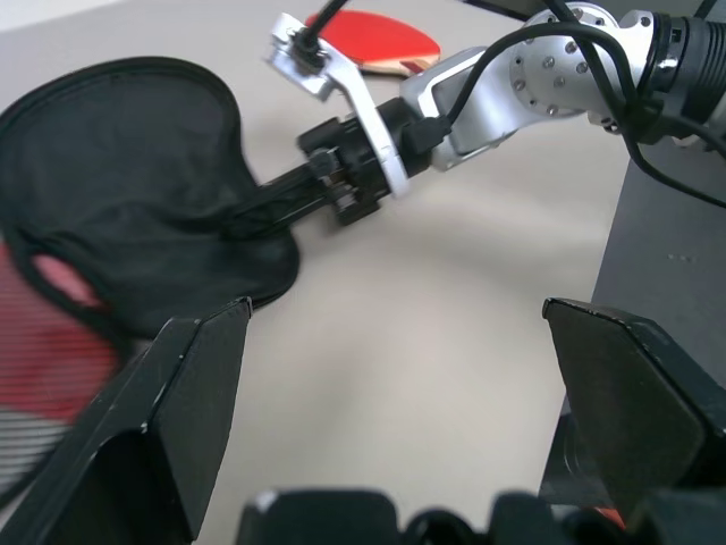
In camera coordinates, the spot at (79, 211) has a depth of 26.5 centimeters.
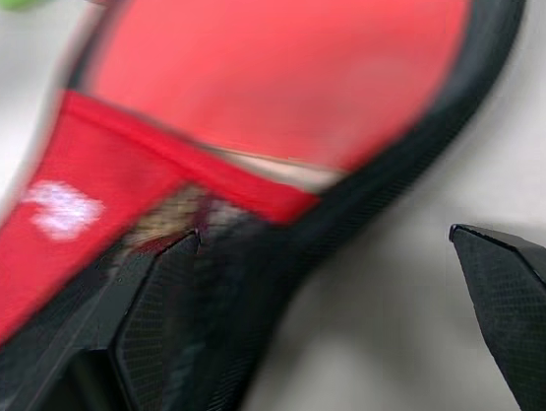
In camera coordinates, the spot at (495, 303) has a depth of 8.2 centimeters.
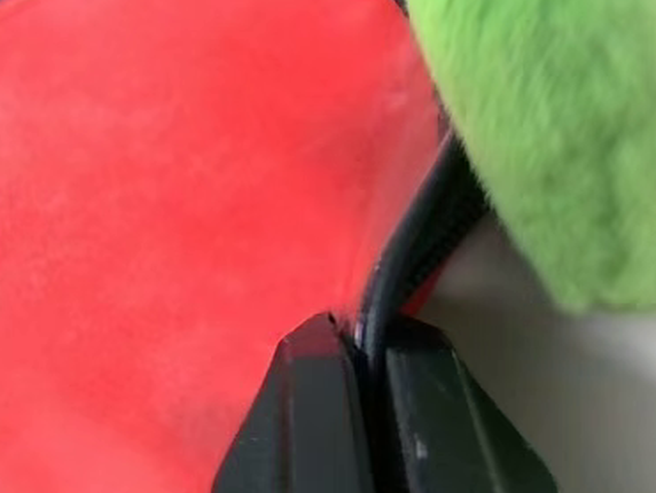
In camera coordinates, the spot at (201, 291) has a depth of 11.3 centimeters.
